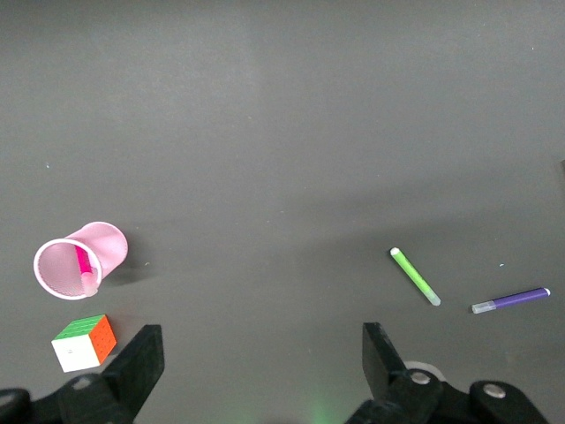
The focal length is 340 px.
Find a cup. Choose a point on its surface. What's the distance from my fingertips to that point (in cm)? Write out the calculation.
Where the fingertips would meet: pixel (263, 345), depth ≈ 16.4 cm
Cup: pixel (71, 265), depth ≈ 51.4 cm
Forward = object depth − fingertip depth = 51.4 − 16.4 = 35.0 cm
Right of the fingertips ≈ -31.2 cm
Down from the fingertips ≈ 1.3 cm
Straight-line distance = √(forward² + right² + down²) = √(35.0² + (-31.2)² + 1.3²) = 46.9 cm
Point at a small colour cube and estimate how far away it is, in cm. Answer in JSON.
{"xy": [85, 344], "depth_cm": 53.8}
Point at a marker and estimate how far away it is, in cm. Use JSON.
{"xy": [397, 255], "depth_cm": 55.9}
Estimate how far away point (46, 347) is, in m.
0.604
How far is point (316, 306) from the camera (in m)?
0.593
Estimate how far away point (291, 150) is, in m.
0.523
